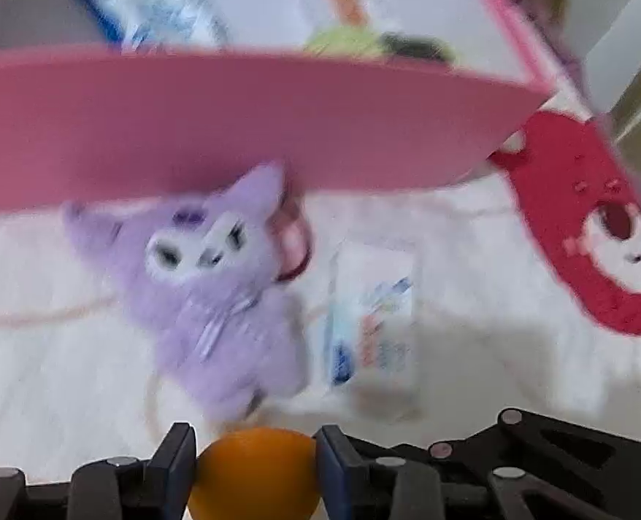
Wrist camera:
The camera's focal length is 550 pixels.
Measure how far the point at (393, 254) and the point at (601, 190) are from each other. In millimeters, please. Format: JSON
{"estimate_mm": 243}
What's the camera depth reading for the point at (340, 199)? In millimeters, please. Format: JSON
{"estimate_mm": 317}
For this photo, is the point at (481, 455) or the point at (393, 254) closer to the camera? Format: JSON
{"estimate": "point at (481, 455)"}
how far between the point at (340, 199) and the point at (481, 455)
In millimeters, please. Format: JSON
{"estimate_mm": 170}
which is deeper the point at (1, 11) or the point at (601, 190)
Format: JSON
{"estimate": "point at (601, 190)"}
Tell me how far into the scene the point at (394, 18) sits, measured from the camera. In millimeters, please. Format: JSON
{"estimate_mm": 378}
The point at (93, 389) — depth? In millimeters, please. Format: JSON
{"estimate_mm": 218}
